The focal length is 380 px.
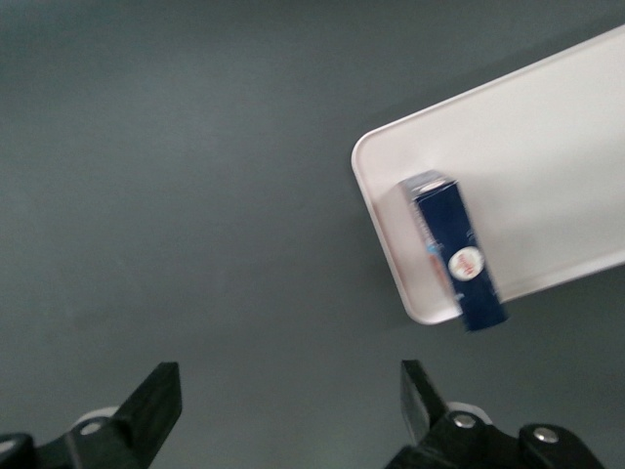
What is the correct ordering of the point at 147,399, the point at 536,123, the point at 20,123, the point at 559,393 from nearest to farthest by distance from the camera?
the point at 147,399
the point at 536,123
the point at 20,123
the point at 559,393

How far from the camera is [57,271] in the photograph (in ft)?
1.681

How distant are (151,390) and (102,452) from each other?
0.115ft

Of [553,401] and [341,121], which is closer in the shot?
[341,121]

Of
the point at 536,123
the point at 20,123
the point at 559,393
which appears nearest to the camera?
the point at 536,123

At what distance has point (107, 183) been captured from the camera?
0.481 meters

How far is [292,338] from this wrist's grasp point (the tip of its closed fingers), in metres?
0.362

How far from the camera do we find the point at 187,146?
0.466 m

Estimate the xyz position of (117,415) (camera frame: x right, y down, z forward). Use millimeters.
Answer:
(-60, 53, 114)

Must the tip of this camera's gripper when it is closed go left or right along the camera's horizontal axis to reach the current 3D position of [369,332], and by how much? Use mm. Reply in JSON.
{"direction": "right", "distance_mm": 85}

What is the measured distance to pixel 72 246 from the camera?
50.3 cm

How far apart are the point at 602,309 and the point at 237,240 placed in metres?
0.473

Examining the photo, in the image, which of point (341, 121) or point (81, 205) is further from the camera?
point (81, 205)

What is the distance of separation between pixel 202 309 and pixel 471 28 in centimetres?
47.2

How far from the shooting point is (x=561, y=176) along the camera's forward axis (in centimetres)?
44.7

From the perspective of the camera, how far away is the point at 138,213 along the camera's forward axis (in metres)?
0.487

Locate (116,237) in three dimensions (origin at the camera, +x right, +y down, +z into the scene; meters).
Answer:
(-0.261, -0.002, 0.496)

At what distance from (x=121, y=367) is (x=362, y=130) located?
46.7 cm

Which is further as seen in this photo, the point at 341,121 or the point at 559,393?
the point at 559,393

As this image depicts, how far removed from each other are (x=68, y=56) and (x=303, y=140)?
29.8 cm

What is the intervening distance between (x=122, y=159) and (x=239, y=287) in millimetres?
219

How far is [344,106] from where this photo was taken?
0.444 m

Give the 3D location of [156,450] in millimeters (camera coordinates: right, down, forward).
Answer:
(-54, 71, 127)

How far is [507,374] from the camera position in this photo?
508 millimetres

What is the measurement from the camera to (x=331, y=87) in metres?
0.440

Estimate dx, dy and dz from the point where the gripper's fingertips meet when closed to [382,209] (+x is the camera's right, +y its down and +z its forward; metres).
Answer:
(0.094, -0.089, 0.301)

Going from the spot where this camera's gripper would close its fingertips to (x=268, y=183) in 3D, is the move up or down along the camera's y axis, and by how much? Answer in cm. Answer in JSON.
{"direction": "up", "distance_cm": 12.2}
